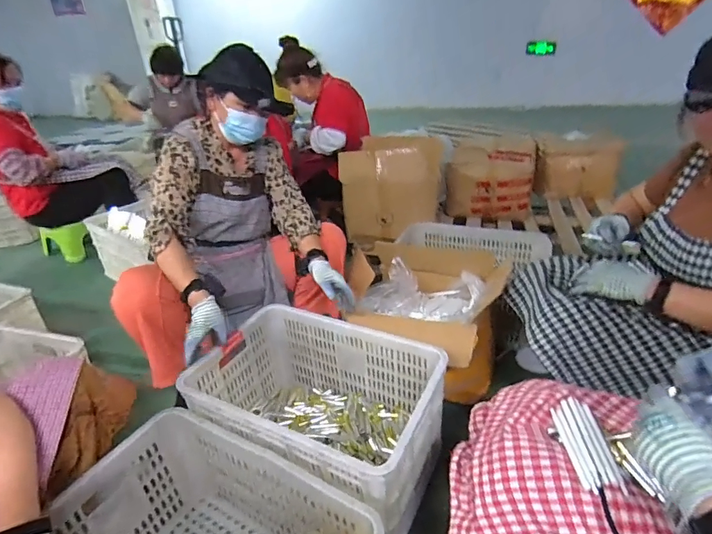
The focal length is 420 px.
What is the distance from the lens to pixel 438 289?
1324mm

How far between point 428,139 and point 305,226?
2.842ft

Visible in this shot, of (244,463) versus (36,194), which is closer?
(244,463)

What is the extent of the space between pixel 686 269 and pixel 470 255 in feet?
1.682

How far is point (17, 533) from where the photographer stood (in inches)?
24.18

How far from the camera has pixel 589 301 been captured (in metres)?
0.914

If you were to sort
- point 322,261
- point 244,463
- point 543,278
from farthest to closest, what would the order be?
1. point 322,261
2. point 543,278
3. point 244,463

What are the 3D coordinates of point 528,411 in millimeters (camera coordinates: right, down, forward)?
(279, 232, 682)

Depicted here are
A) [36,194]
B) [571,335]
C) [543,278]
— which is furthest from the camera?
[36,194]

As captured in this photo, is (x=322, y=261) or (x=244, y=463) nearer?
(x=244, y=463)

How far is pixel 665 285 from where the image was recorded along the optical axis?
83.3cm

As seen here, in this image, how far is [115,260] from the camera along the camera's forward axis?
1.821 metres

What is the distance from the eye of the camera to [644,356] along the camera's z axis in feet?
2.890

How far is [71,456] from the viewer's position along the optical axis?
784mm

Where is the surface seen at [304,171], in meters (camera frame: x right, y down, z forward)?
(-0.256, -0.472, 2.098)

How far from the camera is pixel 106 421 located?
875mm

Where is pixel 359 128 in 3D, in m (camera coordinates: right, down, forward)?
(0.017, -0.657, 2.004)

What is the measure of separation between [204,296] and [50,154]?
1.474m

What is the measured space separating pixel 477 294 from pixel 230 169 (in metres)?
0.799

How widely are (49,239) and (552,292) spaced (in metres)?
2.279

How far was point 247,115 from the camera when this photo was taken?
115.4cm

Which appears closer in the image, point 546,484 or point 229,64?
point 546,484

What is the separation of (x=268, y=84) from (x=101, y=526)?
1074 mm
